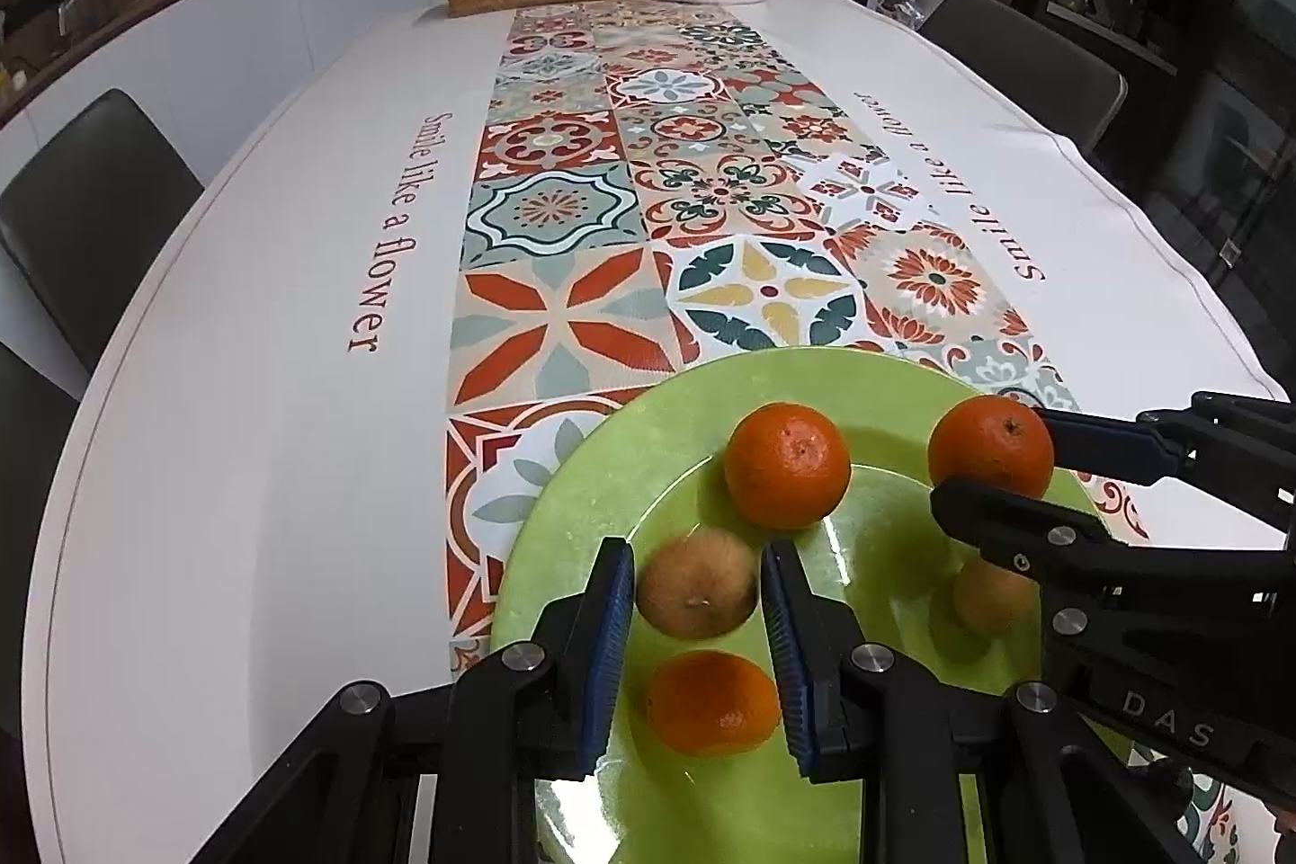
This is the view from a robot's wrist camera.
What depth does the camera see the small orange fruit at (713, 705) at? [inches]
About 5.0 inches.
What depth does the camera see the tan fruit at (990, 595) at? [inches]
About 5.9 inches.
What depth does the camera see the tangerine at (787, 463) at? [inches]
About 6.4 inches.
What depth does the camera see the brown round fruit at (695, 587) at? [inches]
About 4.3 inches.
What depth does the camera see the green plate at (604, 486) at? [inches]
About 6.9 inches.
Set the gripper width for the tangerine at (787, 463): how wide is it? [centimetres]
About 4.0 centimetres.
